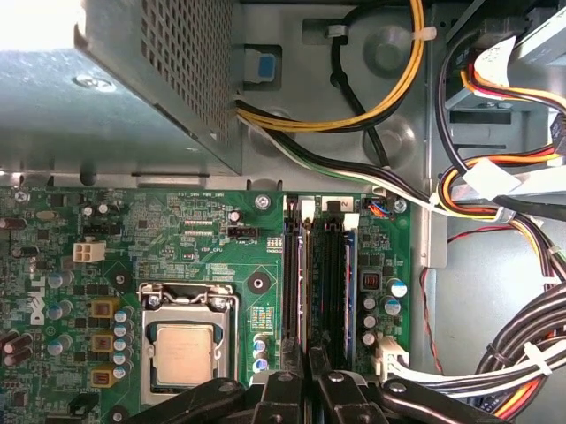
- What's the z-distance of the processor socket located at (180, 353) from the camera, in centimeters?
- 18.3cm or so.
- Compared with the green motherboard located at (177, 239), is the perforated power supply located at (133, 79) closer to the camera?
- yes
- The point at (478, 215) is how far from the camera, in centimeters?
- The depth is 16.3cm.
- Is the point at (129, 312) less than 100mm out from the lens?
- no
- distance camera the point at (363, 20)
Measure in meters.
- Approximately 0.196m.
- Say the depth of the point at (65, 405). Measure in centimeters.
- Roughly 19.0cm.
